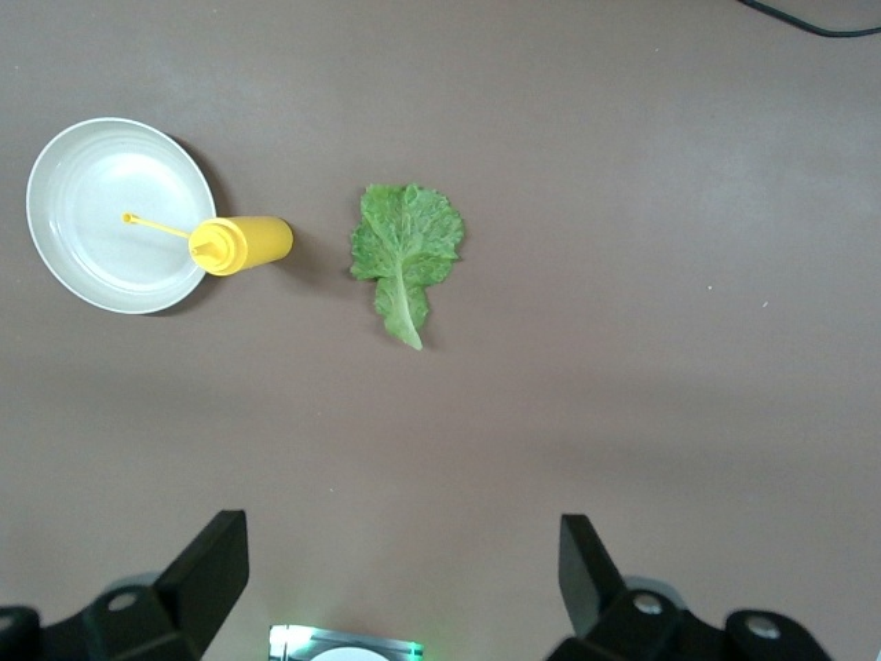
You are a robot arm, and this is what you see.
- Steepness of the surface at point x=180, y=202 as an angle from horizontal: 3°
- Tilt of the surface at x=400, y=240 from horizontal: 11°
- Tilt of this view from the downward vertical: 12°
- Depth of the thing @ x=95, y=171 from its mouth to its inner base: 0.019 meters
